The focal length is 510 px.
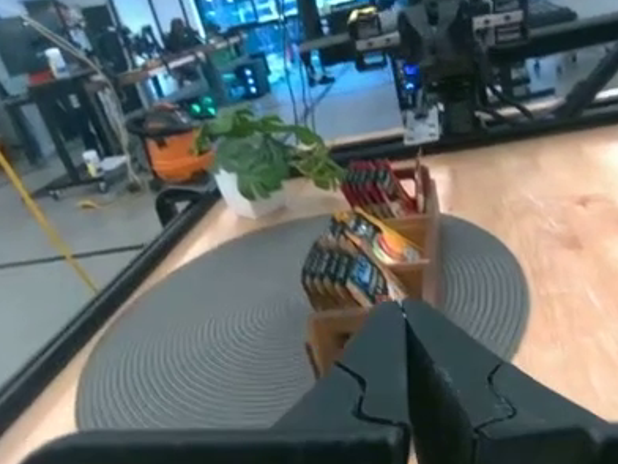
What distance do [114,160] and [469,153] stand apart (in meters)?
4.108

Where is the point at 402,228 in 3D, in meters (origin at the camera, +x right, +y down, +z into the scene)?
(0.081, -0.003, 0.433)

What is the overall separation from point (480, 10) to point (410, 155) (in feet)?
0.878

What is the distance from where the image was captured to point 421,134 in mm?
725

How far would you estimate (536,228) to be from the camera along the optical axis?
46.4 cm

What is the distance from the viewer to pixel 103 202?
13.804ft

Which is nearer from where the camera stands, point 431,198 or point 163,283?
point 431,198

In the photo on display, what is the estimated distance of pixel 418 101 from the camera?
2.340ft

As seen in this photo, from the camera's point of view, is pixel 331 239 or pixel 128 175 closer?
pixel 331 239

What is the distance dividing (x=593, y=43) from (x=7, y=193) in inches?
221.32

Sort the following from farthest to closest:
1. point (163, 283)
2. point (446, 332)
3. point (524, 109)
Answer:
point (524, 109) > point (163, 283) > point (446, 332)

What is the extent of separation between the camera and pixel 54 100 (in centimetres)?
423.0

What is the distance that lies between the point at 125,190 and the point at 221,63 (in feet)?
4.359

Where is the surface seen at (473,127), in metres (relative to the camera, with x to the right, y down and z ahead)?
(0.234, -0.149, 0.706)

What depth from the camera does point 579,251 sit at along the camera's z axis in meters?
0.410

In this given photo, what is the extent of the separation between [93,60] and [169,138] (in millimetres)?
1073

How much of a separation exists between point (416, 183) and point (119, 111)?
13.962ft

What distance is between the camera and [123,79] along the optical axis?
4258 mm

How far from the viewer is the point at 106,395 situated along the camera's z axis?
1.348 ft

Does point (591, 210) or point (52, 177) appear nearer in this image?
point (591, 210)

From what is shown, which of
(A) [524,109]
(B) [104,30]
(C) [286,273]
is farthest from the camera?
(B) [104,30]

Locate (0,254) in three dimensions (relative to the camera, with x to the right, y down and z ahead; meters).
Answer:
(-2.108, 0.156, 3.655)

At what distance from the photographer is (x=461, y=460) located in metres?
0.065
